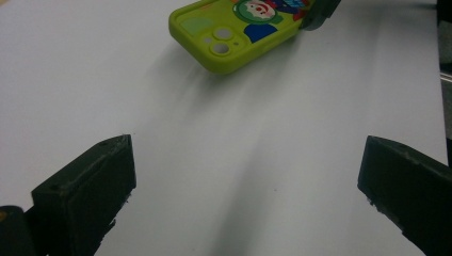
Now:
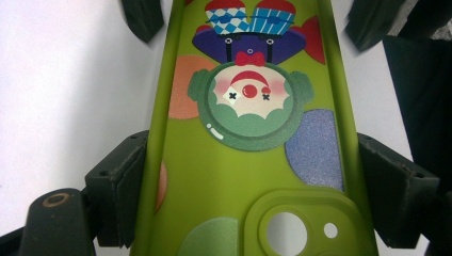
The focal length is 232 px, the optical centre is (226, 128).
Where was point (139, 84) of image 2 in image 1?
[245, 104]
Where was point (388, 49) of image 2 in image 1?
[448, 148]
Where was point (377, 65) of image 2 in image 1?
[437, 151]
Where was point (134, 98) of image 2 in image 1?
[239, 112]
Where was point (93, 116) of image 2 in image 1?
[208, 115]
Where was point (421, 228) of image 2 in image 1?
on the gripper
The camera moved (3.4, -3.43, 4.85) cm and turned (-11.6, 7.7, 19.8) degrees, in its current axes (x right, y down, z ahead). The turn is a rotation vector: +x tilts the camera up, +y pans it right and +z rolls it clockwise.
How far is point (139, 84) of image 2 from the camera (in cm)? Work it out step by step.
Same point in image 1: (245, 104)
Lens distortion: small
With the camera's turn undone = (245, 104) rotated by (11.6, -7.7, -19.8) degrees = (196, 56)
Disparity in x = 196 - 139 = 57 px
Pixels from centre = 196 - 226 = -30 px
Depth = (focal length * move right - pixels from centre * move ahead) / disparity = (232 * 3.4 - (-30) * 4.85) / 57 = (788.8 - (-145.5)) / 57 = 934.3 / 57 = 16.4 cm
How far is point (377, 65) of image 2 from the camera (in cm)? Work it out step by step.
Same point in image 1: (437, 151)
Lens distortion: small
With the camera's turn undone = (437, 151) rotated by (11.6, -7.7, -19.8) degrees = (380, 42)
Disparity in y = 42 - 65 = -23 px
Pixels from centre = 42 - 128 = -86 px
Depth = (focal length * move down - pixels from centre * move ahead) / disparity = (232 * (-3.43) - (-86) * 4.85) / (-23) = (-795.76 - (-417.1)) / (-23) = -378.66 / (-23) = 16.5 cm
